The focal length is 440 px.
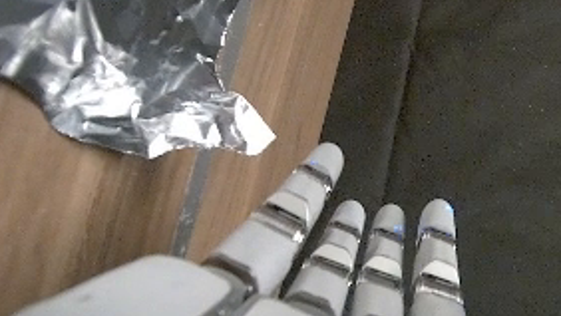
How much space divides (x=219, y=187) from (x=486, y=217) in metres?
0.305

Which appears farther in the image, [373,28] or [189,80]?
[373,28]

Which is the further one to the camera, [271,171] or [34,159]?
[271,171]

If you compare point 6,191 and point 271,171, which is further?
point 271,171

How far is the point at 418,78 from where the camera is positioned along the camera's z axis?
0.489m

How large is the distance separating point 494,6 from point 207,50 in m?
0.381

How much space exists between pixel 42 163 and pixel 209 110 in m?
0.065

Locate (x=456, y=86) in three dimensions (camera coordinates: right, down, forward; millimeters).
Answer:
(196, -76, 476)

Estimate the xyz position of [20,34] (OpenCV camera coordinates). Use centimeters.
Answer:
(-6.2, -2.7, 14.2)

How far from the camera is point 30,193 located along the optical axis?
6.23 inches

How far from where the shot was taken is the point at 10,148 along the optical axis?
149 mm

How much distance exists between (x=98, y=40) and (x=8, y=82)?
0.105ft

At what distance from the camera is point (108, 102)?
7.16 inches

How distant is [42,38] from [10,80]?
0.013m

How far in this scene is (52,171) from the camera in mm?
165

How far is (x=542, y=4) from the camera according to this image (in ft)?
1.526

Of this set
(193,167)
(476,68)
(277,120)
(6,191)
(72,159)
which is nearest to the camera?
(6,191)

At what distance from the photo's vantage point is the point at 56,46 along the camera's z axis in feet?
0.505

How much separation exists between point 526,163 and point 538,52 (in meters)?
0.118

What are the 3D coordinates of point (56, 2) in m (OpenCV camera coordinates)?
(-0.056, -0.037, 0.148)

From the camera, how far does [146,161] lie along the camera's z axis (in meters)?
0.211

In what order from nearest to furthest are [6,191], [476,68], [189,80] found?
[6,191] → [189,80] → [476,68]

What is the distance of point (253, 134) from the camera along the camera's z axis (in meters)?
0.198
